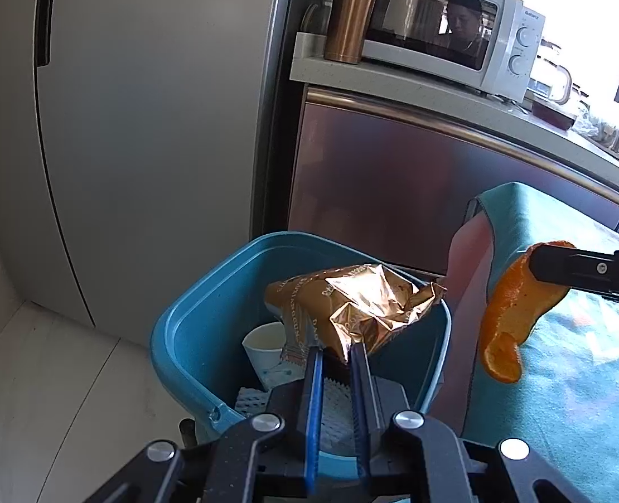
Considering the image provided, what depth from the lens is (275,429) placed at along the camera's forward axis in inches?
2.97

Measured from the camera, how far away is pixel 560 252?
5.16 inches

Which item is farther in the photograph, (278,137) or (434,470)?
(278,137)

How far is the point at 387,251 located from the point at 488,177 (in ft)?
0.829

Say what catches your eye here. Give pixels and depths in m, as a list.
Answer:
- grey fridge (137,101): 0.487 m
- blue bin (187,335): 0.251 m
- white paper cup (268,347): 0.343 m
- microwave (449,34): 0.576 m
- peel (513,313): 0.132 m
- crumpled gold foil wrapper (360,305): 0.144 m

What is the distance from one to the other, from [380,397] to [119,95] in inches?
24.02

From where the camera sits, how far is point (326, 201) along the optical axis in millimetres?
648

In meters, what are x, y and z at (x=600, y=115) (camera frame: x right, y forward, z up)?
(0.969, 0.781, 0.484)

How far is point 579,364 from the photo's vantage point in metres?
0.163

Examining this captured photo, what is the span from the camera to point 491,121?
499mm

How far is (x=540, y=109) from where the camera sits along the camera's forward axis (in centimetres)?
66.7

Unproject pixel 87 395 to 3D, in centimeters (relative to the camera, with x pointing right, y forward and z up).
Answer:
(-63.7, 76.1, -39.4)

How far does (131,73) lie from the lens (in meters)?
0.457

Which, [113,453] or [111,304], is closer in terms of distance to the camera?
[113,453]

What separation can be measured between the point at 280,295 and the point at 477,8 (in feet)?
2.401

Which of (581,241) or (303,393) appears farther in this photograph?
(581,241)

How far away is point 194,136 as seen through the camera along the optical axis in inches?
20.21

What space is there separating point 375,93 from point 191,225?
0.399 m
